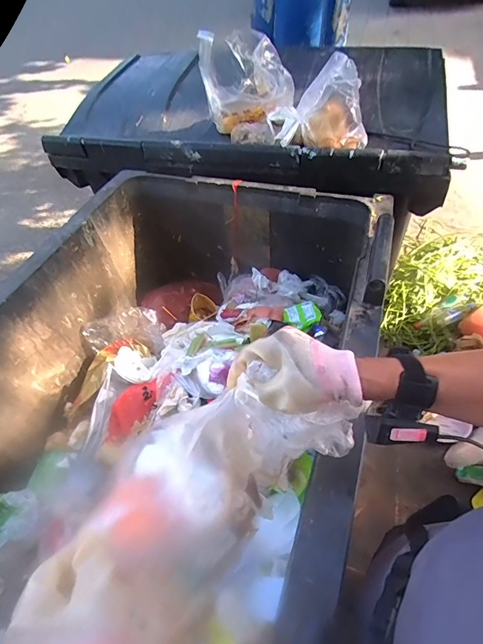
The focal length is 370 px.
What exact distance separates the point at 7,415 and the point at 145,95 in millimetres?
1082

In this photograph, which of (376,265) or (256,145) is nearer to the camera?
(376,265)

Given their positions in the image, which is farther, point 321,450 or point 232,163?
point 232,163

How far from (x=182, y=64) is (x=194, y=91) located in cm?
15.5

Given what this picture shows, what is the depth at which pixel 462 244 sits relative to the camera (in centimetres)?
182.9

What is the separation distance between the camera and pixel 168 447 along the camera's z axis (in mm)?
435

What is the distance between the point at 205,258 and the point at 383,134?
0.597 m

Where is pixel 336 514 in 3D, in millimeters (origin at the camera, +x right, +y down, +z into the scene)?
(116, 235, 455)

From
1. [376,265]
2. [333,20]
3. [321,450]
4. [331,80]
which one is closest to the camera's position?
[321,450]

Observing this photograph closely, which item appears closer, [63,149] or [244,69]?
[244,69]

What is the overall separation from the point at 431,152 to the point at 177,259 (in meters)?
0.750

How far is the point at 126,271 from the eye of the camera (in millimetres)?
1096

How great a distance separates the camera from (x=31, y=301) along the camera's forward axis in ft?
2.658

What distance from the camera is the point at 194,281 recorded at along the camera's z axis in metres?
1.227

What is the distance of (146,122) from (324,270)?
0.743 m

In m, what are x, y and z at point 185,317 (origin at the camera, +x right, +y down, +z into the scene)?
(-0.192, -0.017, 1.285)

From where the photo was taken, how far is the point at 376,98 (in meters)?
1.064

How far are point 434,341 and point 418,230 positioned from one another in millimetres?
734

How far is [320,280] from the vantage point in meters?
1.048

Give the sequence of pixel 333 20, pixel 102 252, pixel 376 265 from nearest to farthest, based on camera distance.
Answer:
pixel 376 265 < pixel 102 252 < pixel 333 20

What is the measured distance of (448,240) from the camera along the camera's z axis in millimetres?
1865

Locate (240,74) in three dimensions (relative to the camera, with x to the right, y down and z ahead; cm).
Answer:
(-0.4, -69.6, 104.8)

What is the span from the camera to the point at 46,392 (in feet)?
2.878
